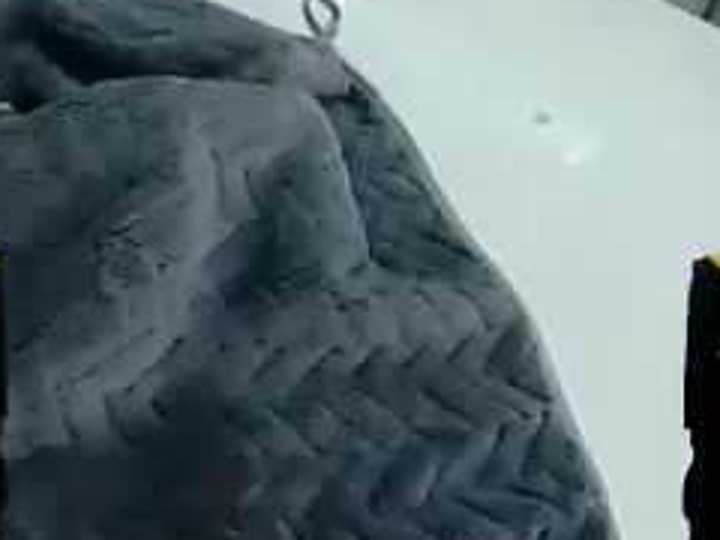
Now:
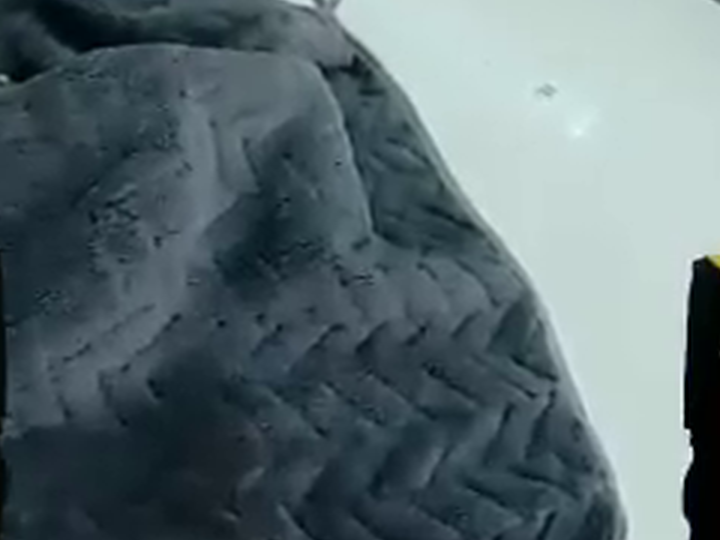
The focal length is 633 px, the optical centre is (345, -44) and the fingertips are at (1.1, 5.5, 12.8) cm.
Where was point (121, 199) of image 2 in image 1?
[125, 227]
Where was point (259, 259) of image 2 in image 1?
[259, 285]
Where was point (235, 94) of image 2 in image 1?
[235, 126]
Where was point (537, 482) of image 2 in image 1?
[531, 499]
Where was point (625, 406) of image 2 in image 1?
[619, 425]
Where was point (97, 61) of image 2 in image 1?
[102, 93]
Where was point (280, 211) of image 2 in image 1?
[279, 238]
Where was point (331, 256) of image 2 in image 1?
[329, 282]
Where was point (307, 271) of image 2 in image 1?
[305, 296]
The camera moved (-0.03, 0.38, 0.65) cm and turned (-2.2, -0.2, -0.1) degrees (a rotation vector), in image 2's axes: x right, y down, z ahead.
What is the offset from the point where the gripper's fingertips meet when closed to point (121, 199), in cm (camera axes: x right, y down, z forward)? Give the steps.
Match in image 1: (125, 227)
Lens distortion: too large to triangulate
Estimated depth ≈ 17.6 cm
Right of the camera ≈ -6.9 cm
Down from the camera ≈ 7.5 cm
Offset = (right, down, depth) − fingertips = (-6.9, 7.5, 17.6) − (1.1, 5.5, 12.8) = (-8.0, 2.0, 4.8) cm
Between the fingers? no
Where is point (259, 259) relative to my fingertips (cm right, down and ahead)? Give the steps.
Match in image 1: (259, 285)
Lens distortion: too large to triangulate
Estimated depth ≈ 19.4 cm
Right of the camera ≈ -2.9 cm
Down from the camera ≈ 10.2 cm
Offset = (right, down, depth) − fingertips = (-2.9, 10.2, 19.4) − (1.1, 5.5, 12.8) = (-4.0, 4.7, 6.6) cm
Between the fingers? no
